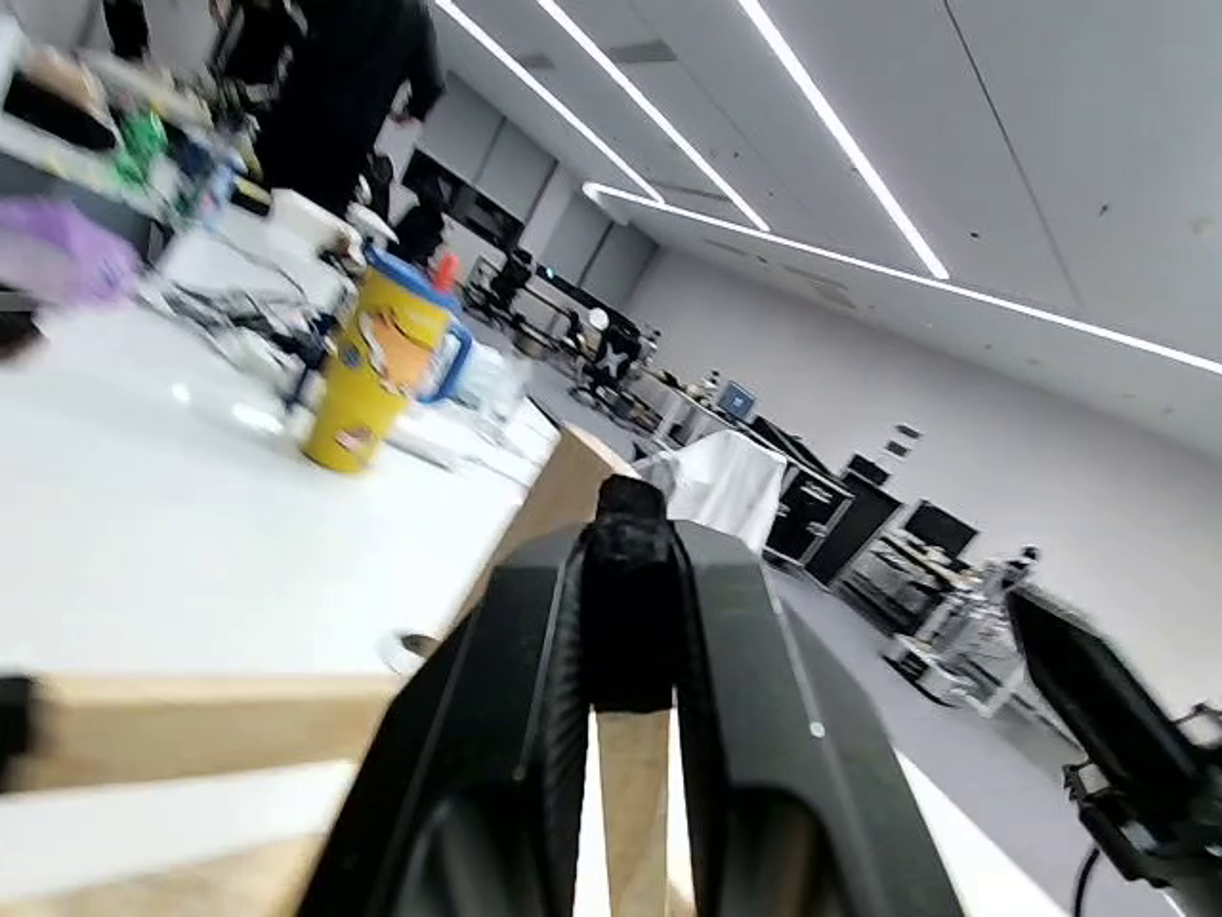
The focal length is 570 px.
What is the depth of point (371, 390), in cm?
56.1
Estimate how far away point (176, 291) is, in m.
0.738
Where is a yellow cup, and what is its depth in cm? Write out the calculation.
Location: (401, 323)
Edges: (355, 471), (427, 282)
Span in the image = sqrt((427 - 355)**2 + (471 - 282)**2) = 202 px
Actual span ~ 20.6 cm
Depth = focal length * actual span / span in the image = 570 * 20.6 / 202 = 58.1 cm
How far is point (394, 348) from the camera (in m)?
0.550
